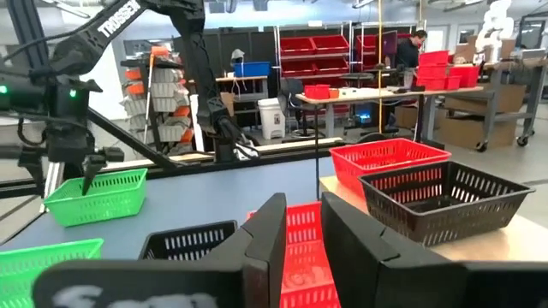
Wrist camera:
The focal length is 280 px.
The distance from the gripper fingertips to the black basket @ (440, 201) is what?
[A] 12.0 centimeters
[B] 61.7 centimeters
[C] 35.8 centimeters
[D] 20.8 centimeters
[C] 35.8 centimeters
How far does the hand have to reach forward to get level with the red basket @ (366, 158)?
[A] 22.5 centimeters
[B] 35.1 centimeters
[B] 35.1 centimeters
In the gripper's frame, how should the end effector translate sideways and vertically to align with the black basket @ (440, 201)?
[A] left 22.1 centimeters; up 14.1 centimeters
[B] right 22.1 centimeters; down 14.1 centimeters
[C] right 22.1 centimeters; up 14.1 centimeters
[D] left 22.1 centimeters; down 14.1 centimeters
[B] right 22.1 centimeters; down 14.1 centimeters
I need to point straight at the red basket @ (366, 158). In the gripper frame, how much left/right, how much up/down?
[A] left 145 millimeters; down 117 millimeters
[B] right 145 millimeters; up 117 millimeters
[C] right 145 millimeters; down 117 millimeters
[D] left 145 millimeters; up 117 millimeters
[C] right 145 millimeters; down 117 millimeters
